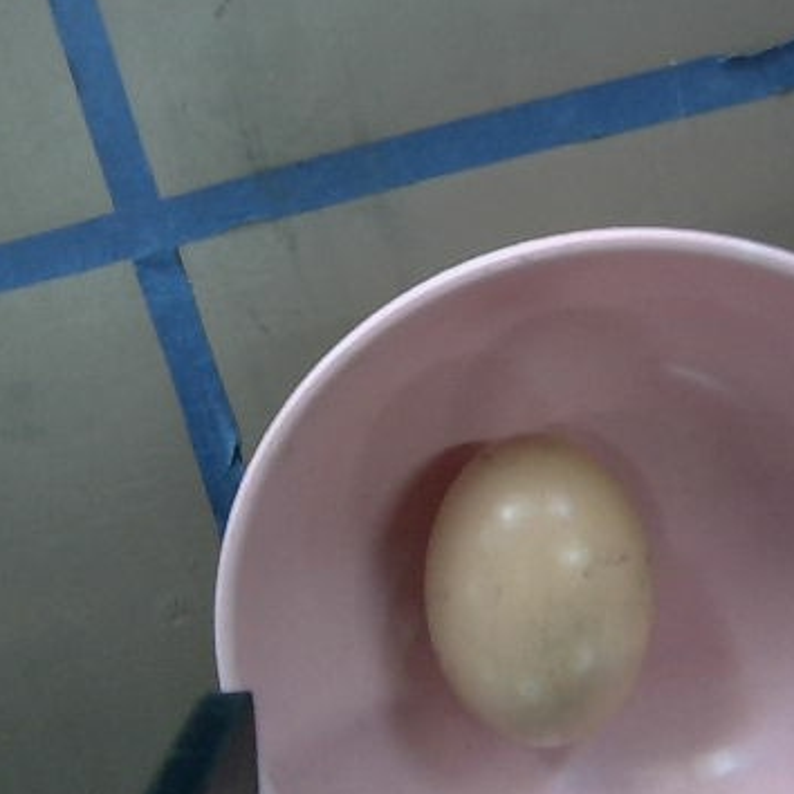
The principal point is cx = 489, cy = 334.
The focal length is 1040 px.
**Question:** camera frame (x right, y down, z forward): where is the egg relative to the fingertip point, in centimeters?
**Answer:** (-0.3, -1.8, 2.4)

